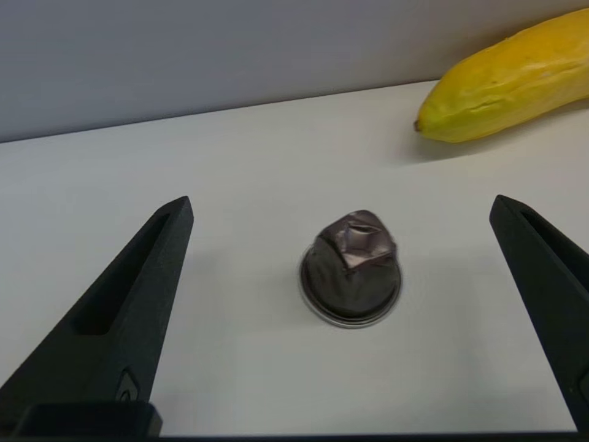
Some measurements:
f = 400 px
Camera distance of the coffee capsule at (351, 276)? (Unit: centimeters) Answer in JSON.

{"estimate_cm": 11.4}

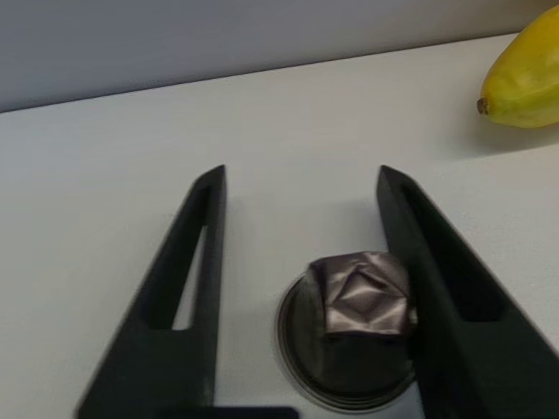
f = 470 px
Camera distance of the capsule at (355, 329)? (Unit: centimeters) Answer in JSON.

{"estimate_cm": 8.4}

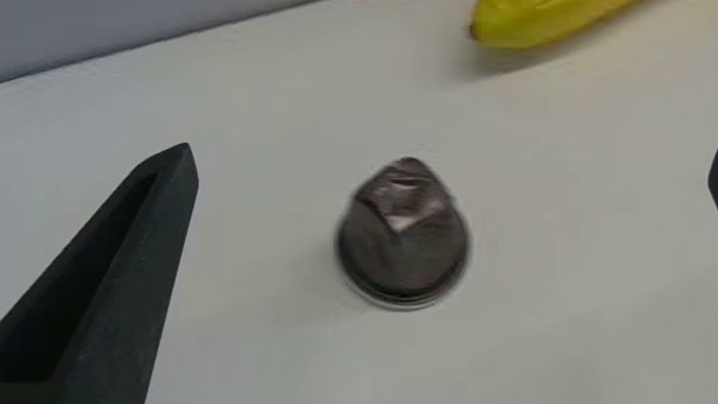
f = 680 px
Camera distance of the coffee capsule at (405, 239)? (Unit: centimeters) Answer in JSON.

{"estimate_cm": 15.7}

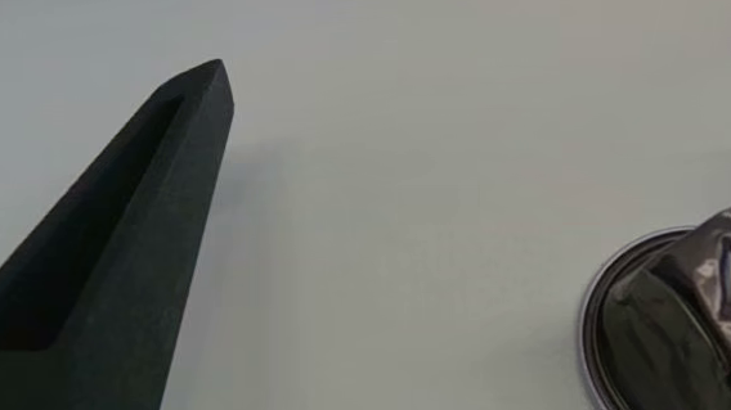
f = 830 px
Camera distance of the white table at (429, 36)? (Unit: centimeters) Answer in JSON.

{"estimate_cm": 16.0}

